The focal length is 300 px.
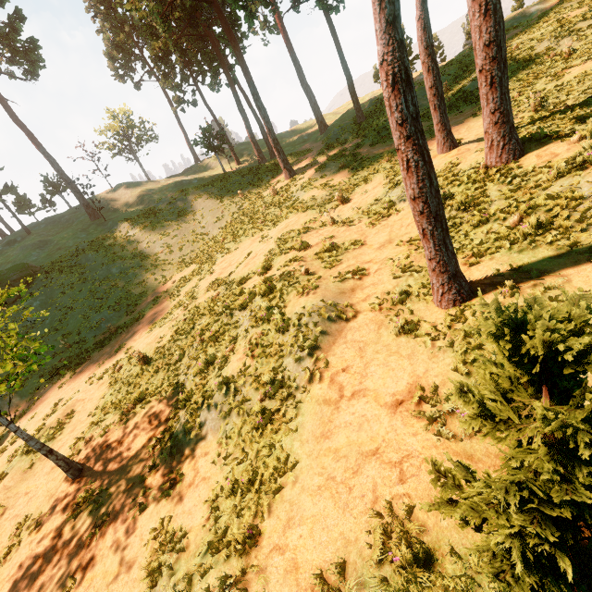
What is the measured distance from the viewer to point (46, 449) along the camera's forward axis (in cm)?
973

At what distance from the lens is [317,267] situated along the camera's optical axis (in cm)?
1138

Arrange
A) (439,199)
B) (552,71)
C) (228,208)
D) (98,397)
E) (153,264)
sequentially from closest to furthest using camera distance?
(439,199) → (98,397) → (552,71) → (153,264) → (228,208)

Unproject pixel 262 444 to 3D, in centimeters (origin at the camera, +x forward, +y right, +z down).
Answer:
(679, -77, 341)

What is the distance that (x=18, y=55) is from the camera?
33.7 meters

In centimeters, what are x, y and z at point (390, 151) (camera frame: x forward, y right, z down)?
(1900, 609, -929)

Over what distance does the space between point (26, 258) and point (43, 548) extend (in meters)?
34.1

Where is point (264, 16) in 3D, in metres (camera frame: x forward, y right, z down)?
(36.59, -3.95, -34.59)

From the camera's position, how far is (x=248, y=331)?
10336 millimetres

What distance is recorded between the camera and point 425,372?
591cm

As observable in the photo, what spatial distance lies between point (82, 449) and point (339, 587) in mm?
11670

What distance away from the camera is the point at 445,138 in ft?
43.7

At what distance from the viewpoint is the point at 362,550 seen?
13.6 feet

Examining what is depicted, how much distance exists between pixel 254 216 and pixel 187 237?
858 cm

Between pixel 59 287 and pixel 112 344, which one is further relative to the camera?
pixel 59 287

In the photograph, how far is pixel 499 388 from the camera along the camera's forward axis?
2.57 m

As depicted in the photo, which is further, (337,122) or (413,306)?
(337,122)

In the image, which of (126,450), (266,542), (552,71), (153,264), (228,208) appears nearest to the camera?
(266,542)

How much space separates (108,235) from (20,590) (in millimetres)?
31198

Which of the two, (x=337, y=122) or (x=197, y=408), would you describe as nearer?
(x=197, y=408)

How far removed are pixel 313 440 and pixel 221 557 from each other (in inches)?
95.8

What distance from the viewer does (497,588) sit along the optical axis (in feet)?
10.8

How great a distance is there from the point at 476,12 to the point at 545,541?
1220 cm
